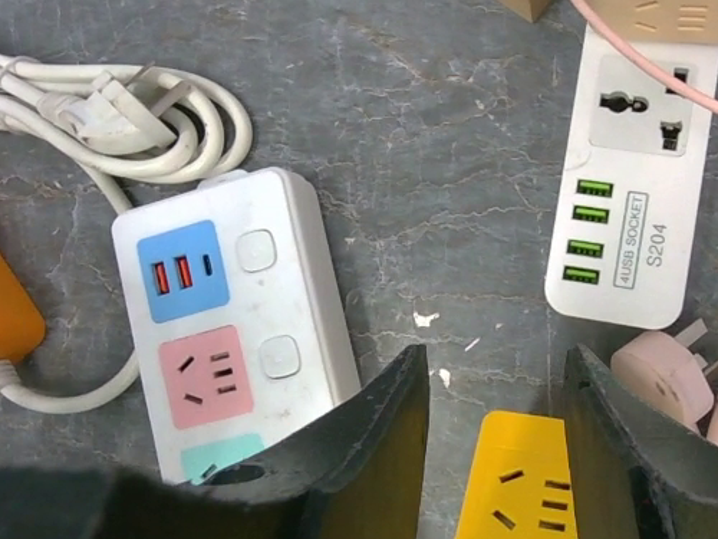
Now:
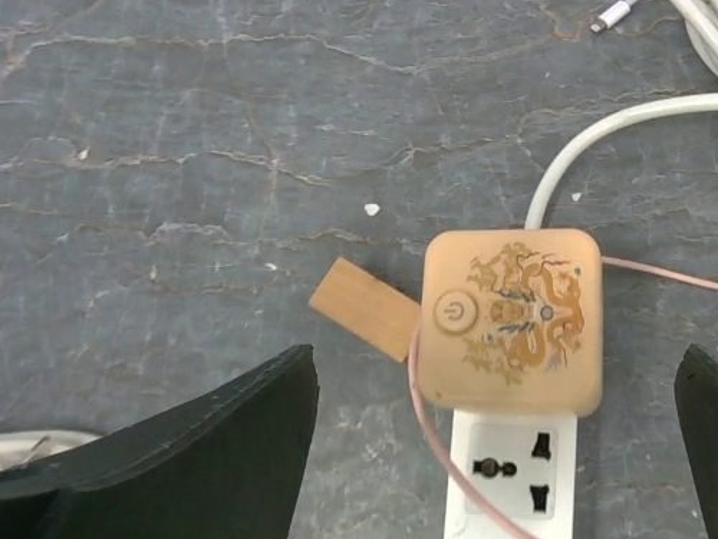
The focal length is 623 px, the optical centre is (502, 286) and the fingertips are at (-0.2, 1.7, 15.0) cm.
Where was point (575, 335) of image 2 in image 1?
out of view
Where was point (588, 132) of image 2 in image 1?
out of view
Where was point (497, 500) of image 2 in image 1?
[624, 135]
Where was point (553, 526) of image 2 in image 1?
[683, 164]
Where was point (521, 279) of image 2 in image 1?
out of view
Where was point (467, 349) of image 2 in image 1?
out of view
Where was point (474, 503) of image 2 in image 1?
[599, 136]
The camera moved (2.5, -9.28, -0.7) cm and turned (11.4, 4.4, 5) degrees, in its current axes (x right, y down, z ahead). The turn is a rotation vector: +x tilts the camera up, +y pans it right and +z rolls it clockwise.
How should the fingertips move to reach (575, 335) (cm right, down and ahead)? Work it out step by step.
In image 1: out of view, so can't triangulate
Estimated depth ≈ 18.6 cm
Right of the camera = (x − centre x) × depth / focal length = (575 − 502) × 18.6 / 623 = 2.2 cm
Down from the camera = (y − centre y) × depth / focal length = (335 − 286) × 18.6 / 623 = 1.5 cm
From the fingertips = (right, down, depth) − fingertips = (2.2, 1.5, 18.6) − (-0.2, 1.7, 15.0) = (2.4, -0.2, 3.6) cm
Between the fingers? no
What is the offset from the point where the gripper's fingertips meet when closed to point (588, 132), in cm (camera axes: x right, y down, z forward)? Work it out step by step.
In image 1: out of view, so can't triangulate
Estimated depth ≈ 29.6 cm
Right of the camera = (x − centre x) × depth / focal length = (588 − 502) × 29.6 / 623 = 4.1 cm
Down from the camera = (y − centre y) × depth / focal length = (132 − 286) × 29.6 / 623 = -7.3 cm
From the fingertips = (right, down, depth) − fingertips = (4.1, -7.3, 29.6) − (-0.2, 1.7, 15.0) = (4.3, -9.0, 14.6) cm
Between the fingers? no
